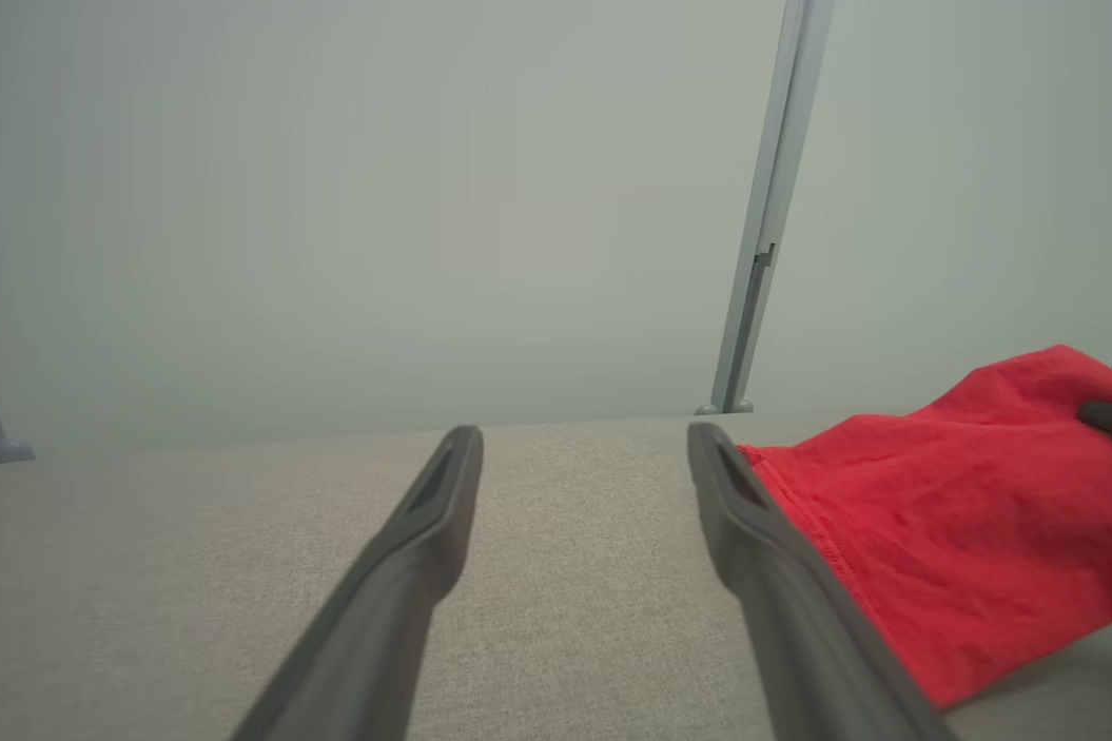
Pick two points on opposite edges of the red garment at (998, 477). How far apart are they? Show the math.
True span ≈ 14.7 cm
Edges: (957, 384), (1071, 641)
Span in the image = √((1071 - 957)² + (641 - 384)²) = 281 px
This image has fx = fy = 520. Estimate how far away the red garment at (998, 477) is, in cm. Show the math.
Distance = focal length · true span / span in the image = 520 · 14.7 / 281 = 27.2 cm
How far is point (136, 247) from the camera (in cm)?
53.3
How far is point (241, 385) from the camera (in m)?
0.623
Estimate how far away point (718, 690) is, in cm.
22.8
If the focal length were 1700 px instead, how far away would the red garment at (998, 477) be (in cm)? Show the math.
Distance = focal length · true span / span in the image = 1700 · 14.7 / 281 = 88.9 cm
